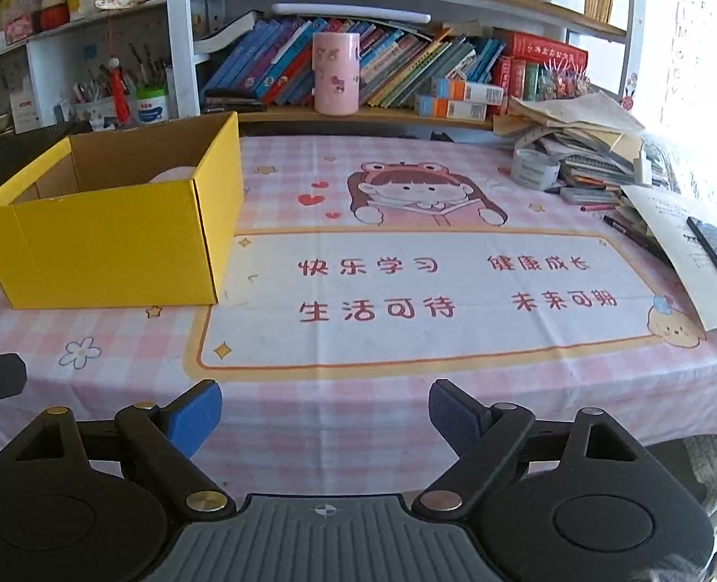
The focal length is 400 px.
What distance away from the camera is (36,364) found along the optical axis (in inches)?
9.96

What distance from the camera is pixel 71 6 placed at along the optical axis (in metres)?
0.51

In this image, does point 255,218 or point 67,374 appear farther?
point 255,218

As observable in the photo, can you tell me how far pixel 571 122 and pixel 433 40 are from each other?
32.9 cm

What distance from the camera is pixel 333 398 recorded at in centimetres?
26.7

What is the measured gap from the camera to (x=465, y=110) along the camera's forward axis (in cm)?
74.3

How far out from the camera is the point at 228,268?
0.37 metres

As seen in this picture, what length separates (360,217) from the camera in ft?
1.53

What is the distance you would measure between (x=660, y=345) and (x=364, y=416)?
1.026ft

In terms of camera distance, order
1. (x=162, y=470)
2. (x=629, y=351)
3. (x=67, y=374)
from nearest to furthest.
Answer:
1. (x=162, y=470)
2. (x=67, y=374)
3. (x=629, y=351)

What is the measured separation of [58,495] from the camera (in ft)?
0.15

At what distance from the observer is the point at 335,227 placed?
0.45 meters

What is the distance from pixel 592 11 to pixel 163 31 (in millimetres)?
1041

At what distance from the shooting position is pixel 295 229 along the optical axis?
437 mm

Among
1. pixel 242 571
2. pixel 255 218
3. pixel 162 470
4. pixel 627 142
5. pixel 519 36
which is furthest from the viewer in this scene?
pixel 519 36

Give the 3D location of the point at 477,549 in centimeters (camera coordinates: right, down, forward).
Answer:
(1.8, 3.7, 4.6)

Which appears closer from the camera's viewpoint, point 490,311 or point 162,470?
point 162,470

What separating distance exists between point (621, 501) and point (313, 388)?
0.24 metres

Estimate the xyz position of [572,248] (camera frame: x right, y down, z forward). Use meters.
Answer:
(0.272, -0.053, 0.451)

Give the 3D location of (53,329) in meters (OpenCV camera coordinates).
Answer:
(-0.278, 0.036, 0.286)

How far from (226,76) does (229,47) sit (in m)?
0.07

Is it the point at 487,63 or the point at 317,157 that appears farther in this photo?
the point at 487,63

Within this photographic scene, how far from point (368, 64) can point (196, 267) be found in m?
0.63
